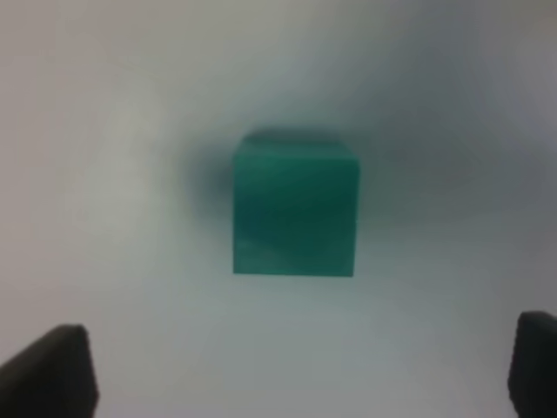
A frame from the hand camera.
1. Jaw opening for the teal cube, in metres?
0.042 m
